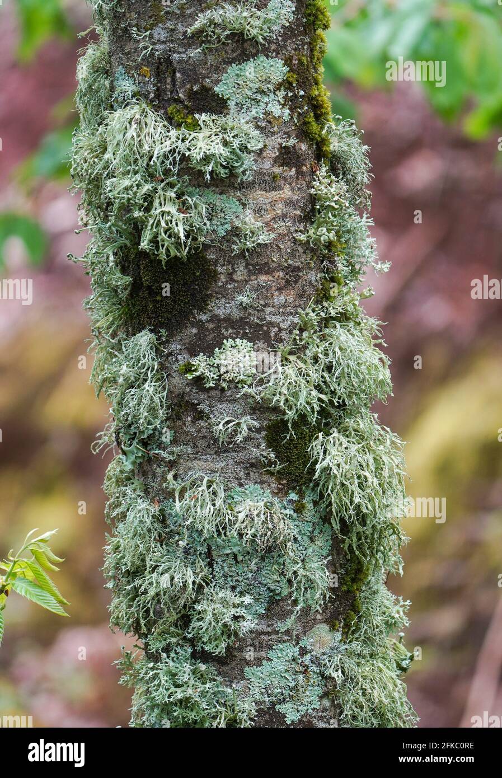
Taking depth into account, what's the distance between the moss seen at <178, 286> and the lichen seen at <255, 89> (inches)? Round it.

5 in.

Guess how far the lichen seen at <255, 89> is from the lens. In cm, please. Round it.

62 cm.

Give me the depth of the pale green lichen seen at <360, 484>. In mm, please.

637 mm.

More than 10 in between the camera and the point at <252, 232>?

Yes.

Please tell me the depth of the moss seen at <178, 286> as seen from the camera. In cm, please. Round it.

62 cm.

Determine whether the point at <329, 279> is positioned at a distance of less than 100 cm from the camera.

Yes.

